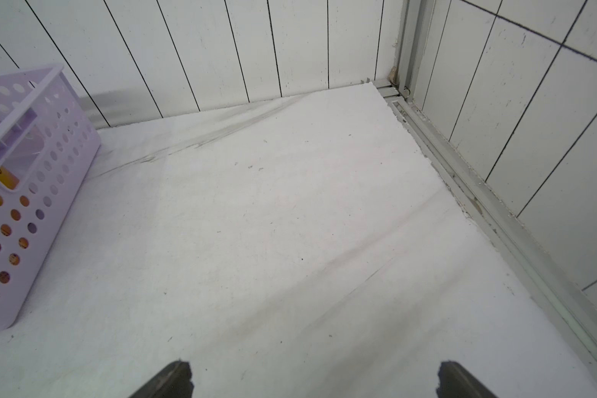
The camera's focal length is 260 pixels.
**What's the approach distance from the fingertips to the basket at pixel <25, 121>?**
17.0 centimetres

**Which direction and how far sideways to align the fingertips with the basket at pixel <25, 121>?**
left by 25.0 centimetres

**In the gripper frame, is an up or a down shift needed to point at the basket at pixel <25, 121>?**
up

